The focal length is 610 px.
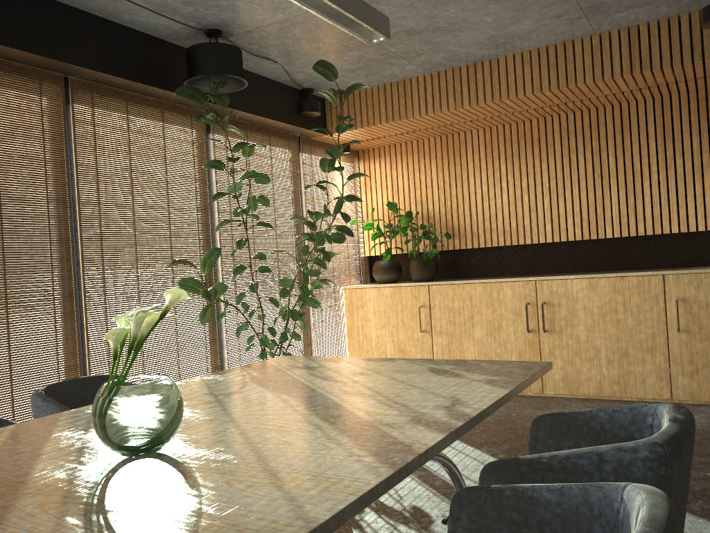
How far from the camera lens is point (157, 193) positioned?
5277mm

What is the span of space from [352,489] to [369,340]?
6019 mm

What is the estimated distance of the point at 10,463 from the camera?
2036mm

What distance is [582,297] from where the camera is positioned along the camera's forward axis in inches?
248

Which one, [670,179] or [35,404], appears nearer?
[35,404]

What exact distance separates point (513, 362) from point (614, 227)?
157 inches

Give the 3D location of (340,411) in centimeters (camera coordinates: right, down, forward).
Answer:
(-6, 58, 246)

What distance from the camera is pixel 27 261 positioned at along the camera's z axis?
14.0ft

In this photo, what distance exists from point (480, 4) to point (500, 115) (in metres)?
2.13

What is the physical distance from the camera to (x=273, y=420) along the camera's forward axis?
2381 mm

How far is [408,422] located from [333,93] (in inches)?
157

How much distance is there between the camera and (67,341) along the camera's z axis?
177 inches

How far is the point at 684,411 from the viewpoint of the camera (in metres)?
2.09

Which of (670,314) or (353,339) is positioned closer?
(670,314)

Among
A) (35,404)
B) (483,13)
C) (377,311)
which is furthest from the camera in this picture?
(377,311)

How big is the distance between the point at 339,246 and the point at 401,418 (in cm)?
553

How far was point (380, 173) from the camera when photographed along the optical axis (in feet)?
26.7

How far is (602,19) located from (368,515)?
4.48m

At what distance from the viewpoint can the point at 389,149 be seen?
26.4 feet

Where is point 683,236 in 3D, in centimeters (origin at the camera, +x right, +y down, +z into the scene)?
(348, -32, 652)

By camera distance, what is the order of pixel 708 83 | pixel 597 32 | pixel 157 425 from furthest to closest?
pixel 708 83 → pixel 597 32 → pixel 157 425

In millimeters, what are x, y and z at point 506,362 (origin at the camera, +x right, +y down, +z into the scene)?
(826, 524, 3354)

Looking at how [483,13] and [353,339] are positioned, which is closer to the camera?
[483,13]
